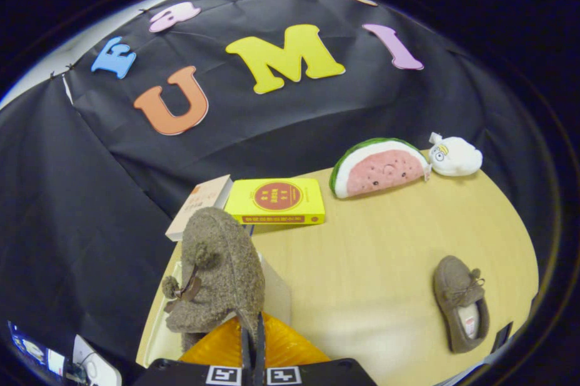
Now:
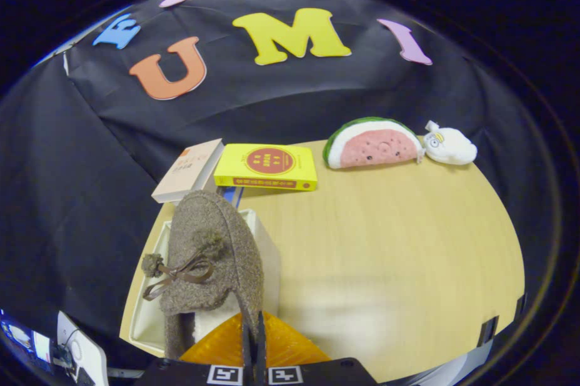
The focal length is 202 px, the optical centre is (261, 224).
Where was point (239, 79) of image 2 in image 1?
[240, 111]
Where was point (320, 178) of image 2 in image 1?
[328, 209]
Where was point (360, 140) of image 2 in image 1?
[365, 166]
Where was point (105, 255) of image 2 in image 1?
[123, 287]
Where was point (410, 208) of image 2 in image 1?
[420, 230]
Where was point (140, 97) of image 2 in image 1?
[147, 131]
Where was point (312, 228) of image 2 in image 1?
[322, 261]
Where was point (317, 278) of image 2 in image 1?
[329, 311]
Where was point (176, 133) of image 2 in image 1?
[186, 169]
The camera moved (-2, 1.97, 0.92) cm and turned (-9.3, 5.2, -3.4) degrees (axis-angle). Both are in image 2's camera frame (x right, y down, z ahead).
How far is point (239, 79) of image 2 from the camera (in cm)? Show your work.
In image 1: (240, 111)
Lens distortion: too large to triangulate
Depth by eye ≈ 55.6 cm
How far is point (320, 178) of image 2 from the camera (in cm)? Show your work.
In image 1: (328, 209)
Lens distortion: too large to triangulate
Depth by eye ≈ 54.1 cm
